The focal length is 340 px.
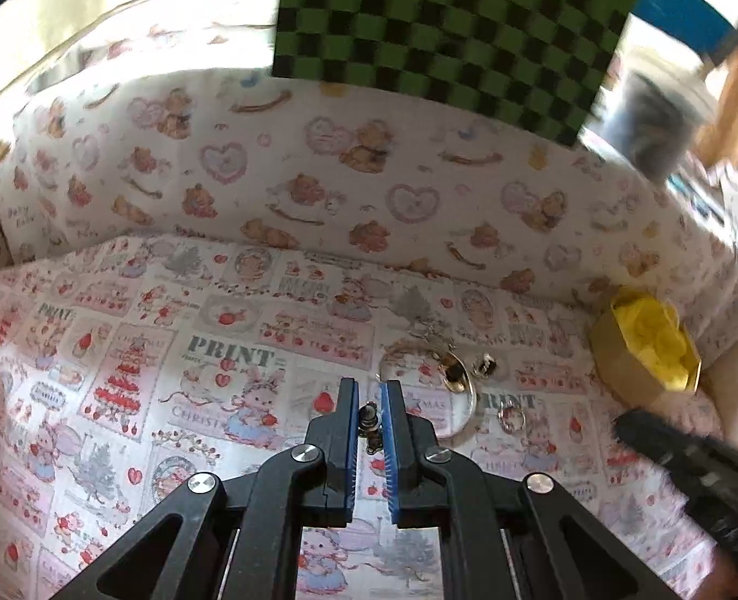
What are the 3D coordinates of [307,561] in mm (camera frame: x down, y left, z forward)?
(122, 28, 120)

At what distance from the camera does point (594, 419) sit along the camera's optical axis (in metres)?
0.202

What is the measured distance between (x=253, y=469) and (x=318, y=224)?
16.9 cm

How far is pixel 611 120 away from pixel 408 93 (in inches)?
7.77

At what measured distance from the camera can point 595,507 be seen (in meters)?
0.153

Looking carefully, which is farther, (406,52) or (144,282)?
(144,282)

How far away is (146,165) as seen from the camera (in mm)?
197

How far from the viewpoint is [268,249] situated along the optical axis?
0.824ft

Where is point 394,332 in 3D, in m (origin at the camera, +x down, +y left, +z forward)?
(0.022, -0.017, 0.224)

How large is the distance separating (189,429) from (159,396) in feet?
0.092

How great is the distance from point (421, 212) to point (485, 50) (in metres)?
0.123

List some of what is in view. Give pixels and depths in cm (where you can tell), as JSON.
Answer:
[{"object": "gold-and-black earring", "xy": [454, 369], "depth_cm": 21.1}, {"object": "small dark metal charm", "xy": [370, 424]}, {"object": "green-and-black checkered board", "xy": [448, 27], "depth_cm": 11.3}, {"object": "small silver ring", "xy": [511, 413]}, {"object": "silver bangle", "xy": [448, 402]}]

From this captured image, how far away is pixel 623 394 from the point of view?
0.691 ft

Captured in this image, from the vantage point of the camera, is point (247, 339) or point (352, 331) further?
point (352, 331)

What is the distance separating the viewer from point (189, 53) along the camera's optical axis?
176 mm

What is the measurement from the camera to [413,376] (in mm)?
205

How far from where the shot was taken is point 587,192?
19.4 cm

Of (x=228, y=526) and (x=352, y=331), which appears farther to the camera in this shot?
(x=352, y=331)
